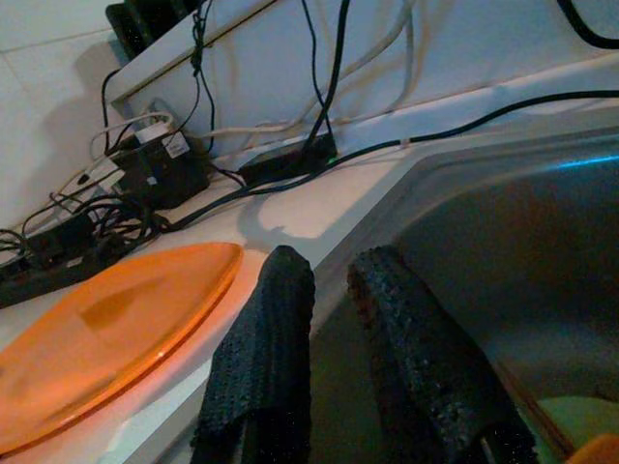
**Using depth, how far is the spot at (298, 230) from the spot at (14, 200)? Answer in cm.**
57.4 centimetres

**Using depth, how far is the spot at (10, 299) from the spot at (88, 420)? Answer in cm.**
38.9 centimetres

**Using depth, how far is the spot at (418, 282) from the spot at (480, 20)? Answer in cm.**
32.7 centimetres

**I wonder if the spot at (88, 420) is further away from the camera than the spot at (241, 243).**
no

